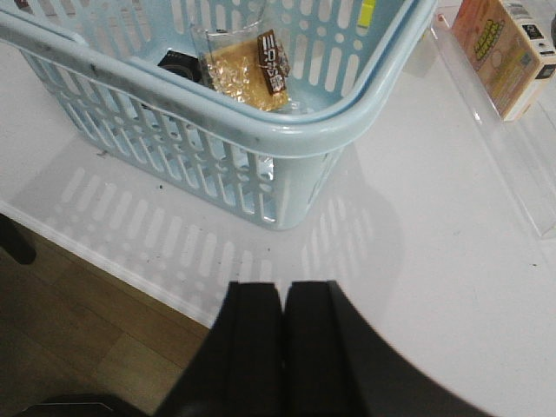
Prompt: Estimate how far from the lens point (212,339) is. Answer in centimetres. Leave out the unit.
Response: 8.8

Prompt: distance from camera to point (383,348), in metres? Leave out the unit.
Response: 0.081

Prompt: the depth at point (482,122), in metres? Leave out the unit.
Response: 0.478

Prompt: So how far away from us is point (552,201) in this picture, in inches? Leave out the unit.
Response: 16.8

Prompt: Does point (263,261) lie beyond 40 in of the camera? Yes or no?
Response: No

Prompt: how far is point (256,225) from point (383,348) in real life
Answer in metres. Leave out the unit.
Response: 0.325

